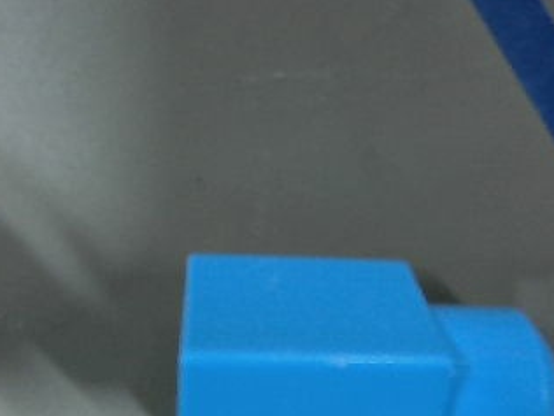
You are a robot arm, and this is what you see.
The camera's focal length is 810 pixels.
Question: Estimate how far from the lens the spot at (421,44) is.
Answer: 152 mm.

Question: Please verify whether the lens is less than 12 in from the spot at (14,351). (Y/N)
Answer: Y.

